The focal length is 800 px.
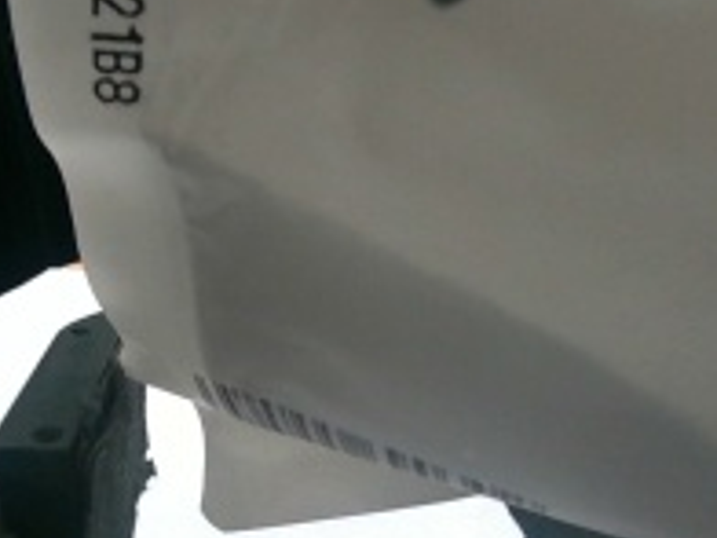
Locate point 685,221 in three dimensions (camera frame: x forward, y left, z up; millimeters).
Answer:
(52, -20, 3)

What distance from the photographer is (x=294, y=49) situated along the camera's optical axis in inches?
2.20

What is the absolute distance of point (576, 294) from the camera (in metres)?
0.05

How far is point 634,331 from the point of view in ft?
0.17

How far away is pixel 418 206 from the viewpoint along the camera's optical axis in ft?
0.18

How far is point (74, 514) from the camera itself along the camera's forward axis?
2.76 inches

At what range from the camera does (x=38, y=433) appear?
0.234 feet

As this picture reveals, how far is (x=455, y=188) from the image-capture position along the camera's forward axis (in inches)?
2.15

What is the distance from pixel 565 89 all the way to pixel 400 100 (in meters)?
0.01

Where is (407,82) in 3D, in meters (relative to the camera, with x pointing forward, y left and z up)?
(0.056, -0.003, 0.013)

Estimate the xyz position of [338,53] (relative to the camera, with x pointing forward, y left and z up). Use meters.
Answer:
(0.055, 0.002, 0.015)

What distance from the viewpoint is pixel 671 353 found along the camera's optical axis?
0.05m

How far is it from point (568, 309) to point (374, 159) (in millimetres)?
16

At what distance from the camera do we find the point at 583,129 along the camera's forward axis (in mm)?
52
